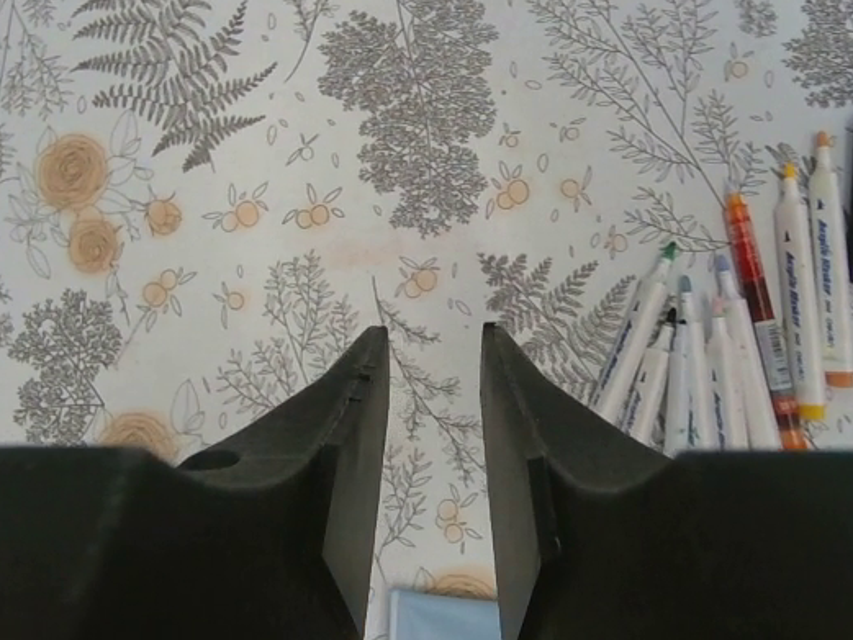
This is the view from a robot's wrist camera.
How much farther forward along the gripper's axis is the white pen at (x=824, y=190) than the fingertips? Answer: 12.2 cm
How far is the fingertip position from the white-barrelled pen at (x=649, y=383)? Answer: 16.8 cm
Say whether the white pen at (x=824, y=190) is left of the gripper. Answer: no
